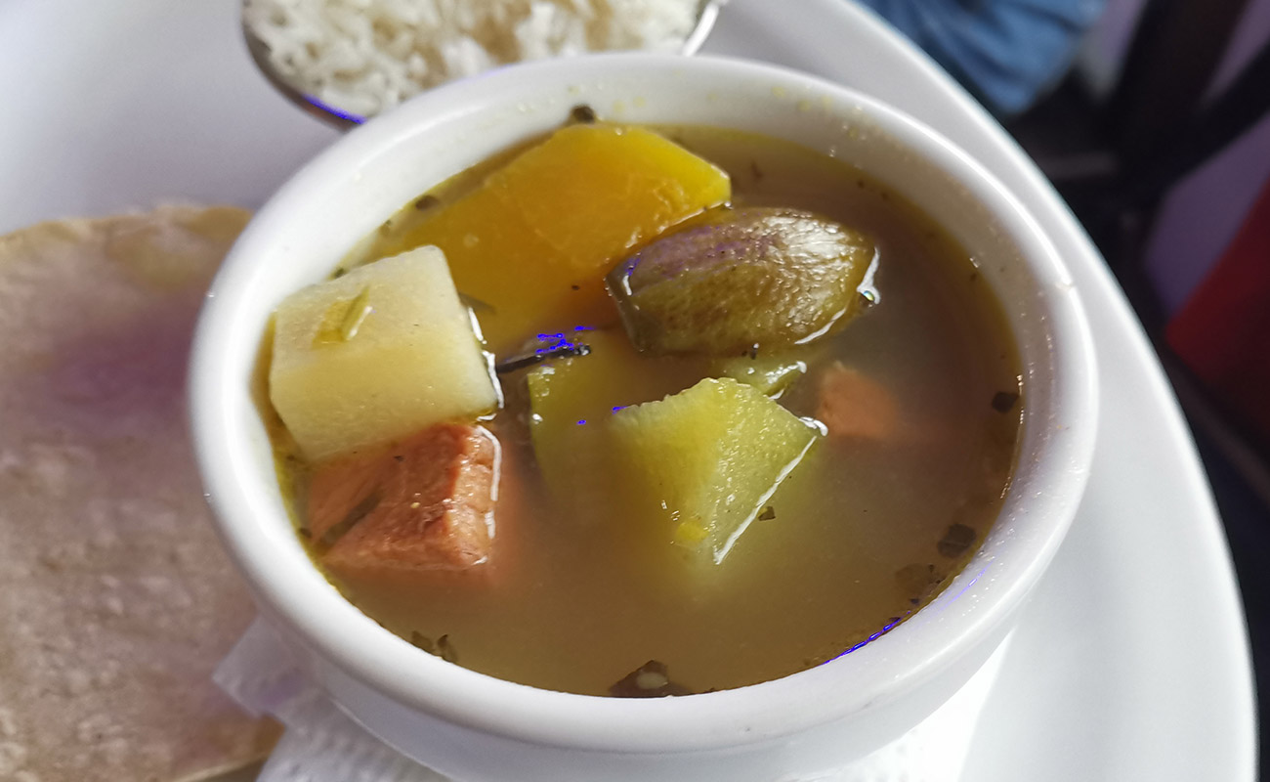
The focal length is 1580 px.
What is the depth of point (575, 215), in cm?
24.7
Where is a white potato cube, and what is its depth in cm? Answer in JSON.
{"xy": [376, 356], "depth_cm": 22.1}
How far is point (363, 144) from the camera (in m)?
0.248
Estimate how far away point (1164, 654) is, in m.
0.237
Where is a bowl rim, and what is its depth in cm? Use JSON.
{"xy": [576, 709], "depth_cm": 18.9}
